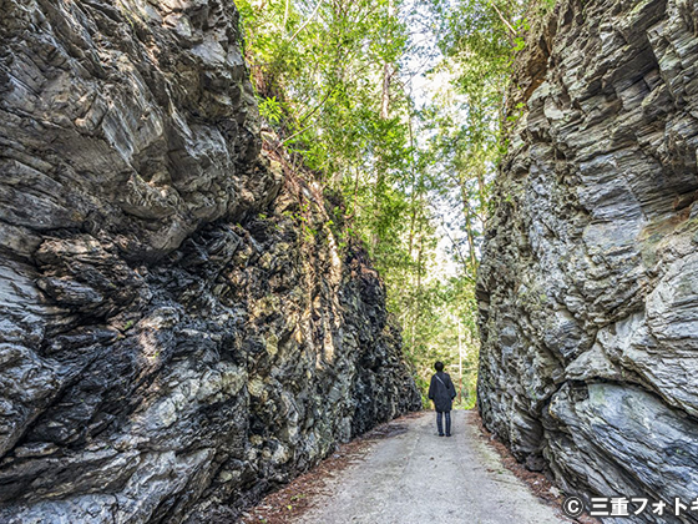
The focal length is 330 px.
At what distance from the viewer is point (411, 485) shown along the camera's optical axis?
21.2 feet

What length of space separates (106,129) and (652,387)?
7.68m

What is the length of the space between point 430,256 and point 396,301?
426 cm

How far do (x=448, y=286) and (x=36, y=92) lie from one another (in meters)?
24.4

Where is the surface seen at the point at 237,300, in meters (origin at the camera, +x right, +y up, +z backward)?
(-2.27, -0.78, -6.84)

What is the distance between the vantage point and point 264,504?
19.2 feet

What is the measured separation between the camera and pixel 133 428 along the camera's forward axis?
421cm

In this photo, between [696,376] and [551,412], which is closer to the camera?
[696,376]

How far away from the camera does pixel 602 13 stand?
5.65 meters

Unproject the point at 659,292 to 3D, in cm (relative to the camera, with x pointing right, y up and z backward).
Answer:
(419, -41, -430)

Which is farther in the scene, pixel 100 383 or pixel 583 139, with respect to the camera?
pixel 583 139

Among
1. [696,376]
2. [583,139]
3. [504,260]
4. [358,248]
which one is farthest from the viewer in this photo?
[358,248]

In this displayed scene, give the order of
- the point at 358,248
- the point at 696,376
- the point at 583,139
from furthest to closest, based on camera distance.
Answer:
the point at 358,248 → the point at 583,139 → the point at 696,376

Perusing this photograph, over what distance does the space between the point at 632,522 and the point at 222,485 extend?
5862 mm

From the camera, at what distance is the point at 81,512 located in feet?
11.6

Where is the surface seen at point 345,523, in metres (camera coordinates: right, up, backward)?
(-0.04, -4.05, -5.13)

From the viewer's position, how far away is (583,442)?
5.31 metres

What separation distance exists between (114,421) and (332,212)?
1046 cm

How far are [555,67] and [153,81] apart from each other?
7.91 m

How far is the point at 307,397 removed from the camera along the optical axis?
839cm

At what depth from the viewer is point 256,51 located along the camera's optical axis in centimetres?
836

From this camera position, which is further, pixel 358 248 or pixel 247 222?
pixel 358 248

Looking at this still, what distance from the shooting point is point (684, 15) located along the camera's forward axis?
4.11 meters
